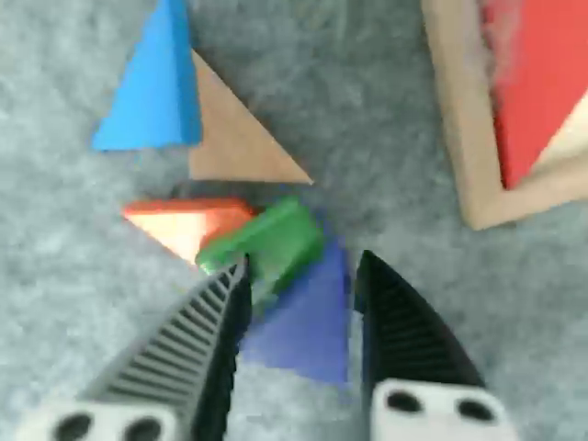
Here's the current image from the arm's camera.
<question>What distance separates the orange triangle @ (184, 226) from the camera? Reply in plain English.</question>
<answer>Somewhere near 0.123 m.</answer>
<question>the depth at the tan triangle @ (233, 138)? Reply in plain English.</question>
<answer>It's about 0.112 m away.</answer>
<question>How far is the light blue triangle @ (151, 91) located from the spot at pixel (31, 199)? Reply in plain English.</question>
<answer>I'd say 0.058 m.</answer>
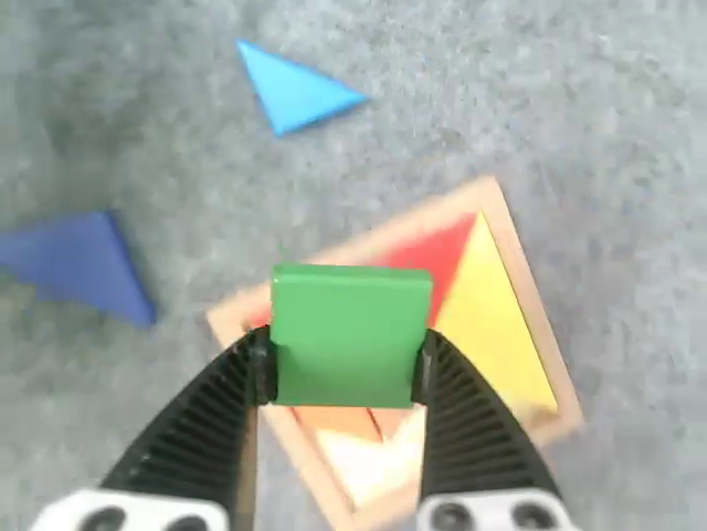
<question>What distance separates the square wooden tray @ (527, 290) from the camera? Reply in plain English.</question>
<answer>Somewhere near 0.210 m.</answer>
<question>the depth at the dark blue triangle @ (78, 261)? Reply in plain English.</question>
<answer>It's about 0.182 m away.</answer>
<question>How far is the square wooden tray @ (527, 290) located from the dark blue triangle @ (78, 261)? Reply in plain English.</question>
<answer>I'd say 0.175 m.</answer>
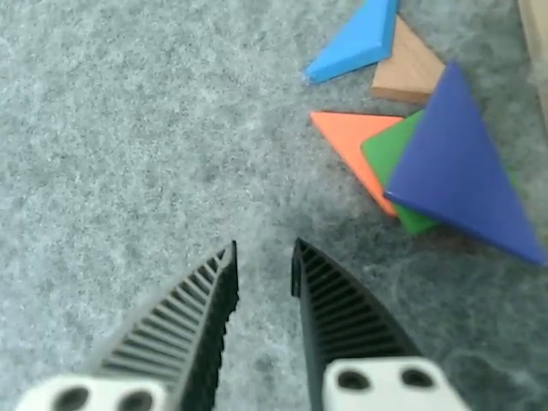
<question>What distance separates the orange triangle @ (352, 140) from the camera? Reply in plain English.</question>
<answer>Somewhere near 0.142 m.</answer>
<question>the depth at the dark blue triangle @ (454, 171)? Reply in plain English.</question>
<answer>It's about 0.114 m away.</answer>
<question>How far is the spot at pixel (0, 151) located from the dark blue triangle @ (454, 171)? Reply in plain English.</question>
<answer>I'd say 0.222 m.</answer>
